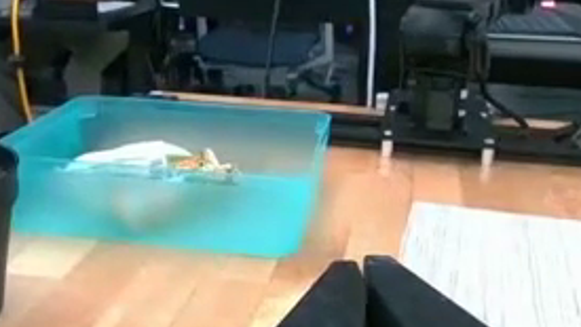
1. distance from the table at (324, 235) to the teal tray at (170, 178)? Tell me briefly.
Roughly 5.4 inches.
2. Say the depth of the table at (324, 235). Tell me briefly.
Its depth is about 22.2 inches.
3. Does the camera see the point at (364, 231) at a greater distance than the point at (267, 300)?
yep
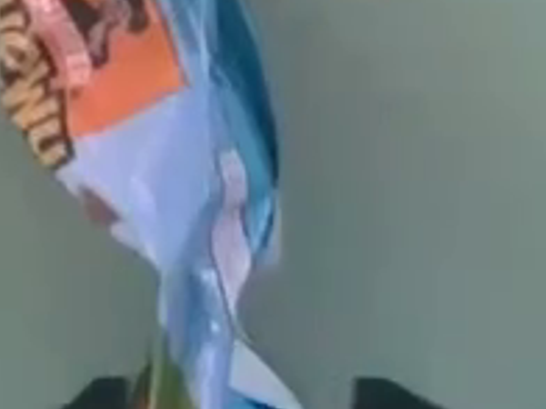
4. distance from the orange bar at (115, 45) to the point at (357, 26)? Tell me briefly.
Roughly 1.7 inches.
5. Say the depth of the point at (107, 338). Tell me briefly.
Its depth is about 5.7 inches.
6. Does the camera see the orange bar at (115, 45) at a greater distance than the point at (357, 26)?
nope
